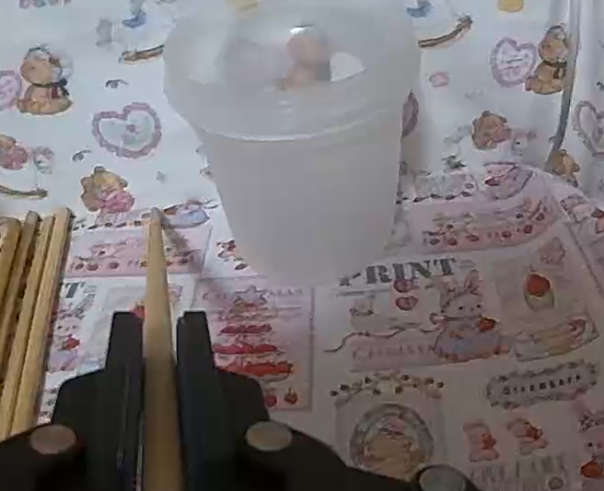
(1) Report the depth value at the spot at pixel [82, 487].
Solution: From the viewpoint of this photo, the spot at pixel [82, 487] is 6.5 centimeters away.
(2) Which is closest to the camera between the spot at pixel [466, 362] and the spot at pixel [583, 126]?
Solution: In the depth comparison of the spot at pixel [466, 362] and the spot at pixel [583, 126], the closer one is the spot at pixel [466, 362].
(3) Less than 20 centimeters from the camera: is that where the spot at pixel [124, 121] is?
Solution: No.
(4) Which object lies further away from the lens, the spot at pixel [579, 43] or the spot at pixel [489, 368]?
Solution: In terms of distance to the camera, between the spot at pixel [579, 43] and the spot at pixel [489, 368] the larger belongs to the spot at pixel [579, 43].
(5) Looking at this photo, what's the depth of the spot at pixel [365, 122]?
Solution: By my estimate, the spot at pixel [365, 122] is 17.9 centimeters from the camera.
